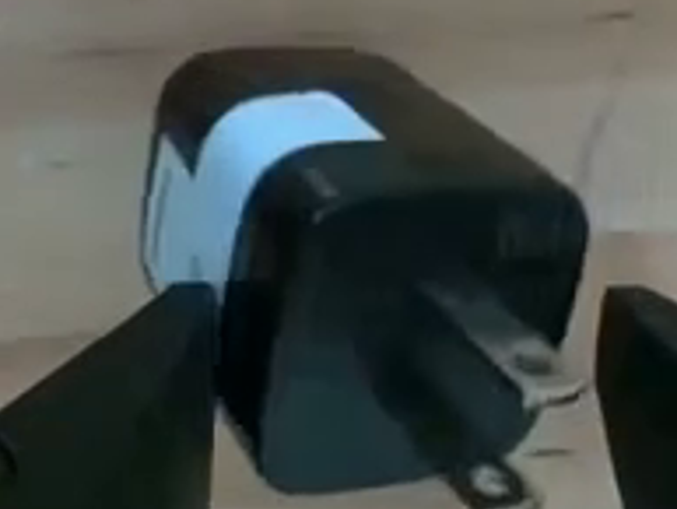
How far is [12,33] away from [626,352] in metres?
0.096

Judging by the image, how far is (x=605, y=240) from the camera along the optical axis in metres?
0.163

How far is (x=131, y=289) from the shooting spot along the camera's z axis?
17.1 cm

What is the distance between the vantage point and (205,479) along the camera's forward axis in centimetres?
9.9

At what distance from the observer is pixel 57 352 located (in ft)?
0.582

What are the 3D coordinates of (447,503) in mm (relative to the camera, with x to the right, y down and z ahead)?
(17, 39, 186)

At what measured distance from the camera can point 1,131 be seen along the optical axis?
0.526ft

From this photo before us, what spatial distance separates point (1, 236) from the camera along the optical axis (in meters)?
0.169

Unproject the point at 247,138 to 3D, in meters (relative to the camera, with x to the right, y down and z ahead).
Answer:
(-0.009, -0.012, 0.112)

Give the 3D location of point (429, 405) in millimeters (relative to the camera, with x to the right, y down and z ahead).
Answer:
(8, 13, 105)

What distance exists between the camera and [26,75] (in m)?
0.156

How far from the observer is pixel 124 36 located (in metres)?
0.153

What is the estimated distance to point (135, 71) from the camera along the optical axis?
0.155 m
